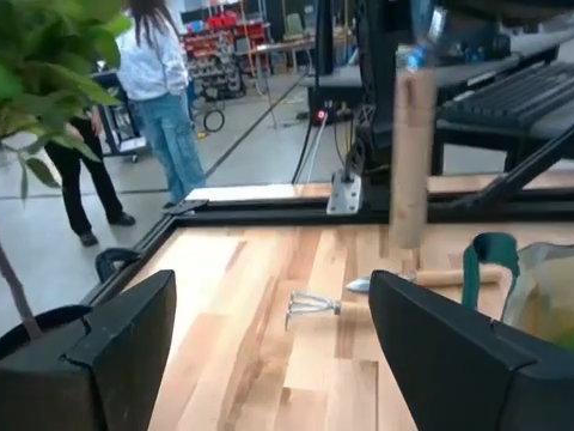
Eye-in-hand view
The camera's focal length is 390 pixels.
* **the wooden handle at (492, 275) lateral offset relative to the gripper:** right 286 mm
* **the wooden handle at (492, 275) forward separation from the gripper tips along the tool axis:** 307 mm
